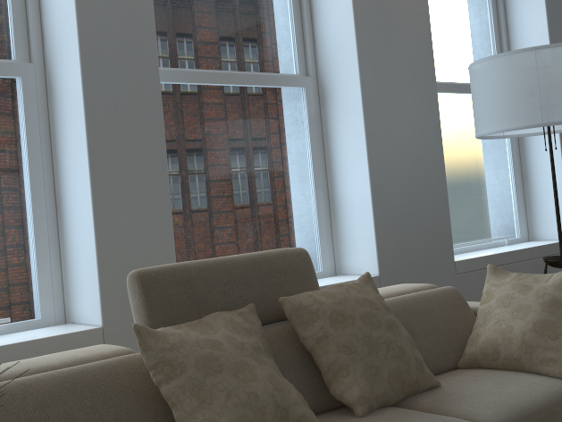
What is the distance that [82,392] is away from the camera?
2263 millimetres

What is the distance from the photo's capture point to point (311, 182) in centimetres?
460

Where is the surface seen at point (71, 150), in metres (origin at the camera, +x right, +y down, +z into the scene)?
(-0.91, -0.26, 3.37)

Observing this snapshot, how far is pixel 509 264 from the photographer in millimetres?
5311

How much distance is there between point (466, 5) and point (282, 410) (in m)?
4.24

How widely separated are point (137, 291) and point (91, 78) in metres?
1.14

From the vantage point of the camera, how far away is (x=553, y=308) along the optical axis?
3.14 meters

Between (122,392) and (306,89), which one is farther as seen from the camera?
(306,89)

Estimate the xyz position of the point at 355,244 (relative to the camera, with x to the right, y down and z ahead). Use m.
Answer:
(0.42, 0.19, 4.56)

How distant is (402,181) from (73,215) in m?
2.03

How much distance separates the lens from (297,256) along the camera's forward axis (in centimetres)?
303

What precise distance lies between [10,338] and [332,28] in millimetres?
2524

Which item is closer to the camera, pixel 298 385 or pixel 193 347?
pixel 193 347

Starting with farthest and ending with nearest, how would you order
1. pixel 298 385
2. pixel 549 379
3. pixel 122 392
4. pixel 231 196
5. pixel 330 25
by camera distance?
pixel 330 25, pixel 231 196, pixel 549 379, pixel 298 385, pixel 122 392

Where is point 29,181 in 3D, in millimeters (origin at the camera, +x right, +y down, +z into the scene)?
(-1111, -131, 3429)

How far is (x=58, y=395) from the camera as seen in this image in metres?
2.21

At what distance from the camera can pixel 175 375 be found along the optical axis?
2.32 metres

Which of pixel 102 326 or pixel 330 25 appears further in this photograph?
pixel 330 25

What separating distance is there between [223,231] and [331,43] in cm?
130

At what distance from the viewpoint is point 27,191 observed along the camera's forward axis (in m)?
3.42

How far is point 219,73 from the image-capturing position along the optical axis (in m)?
4.18

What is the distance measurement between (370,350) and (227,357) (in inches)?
23.3

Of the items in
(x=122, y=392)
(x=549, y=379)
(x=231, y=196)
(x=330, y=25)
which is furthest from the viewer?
(x=330, y=25)
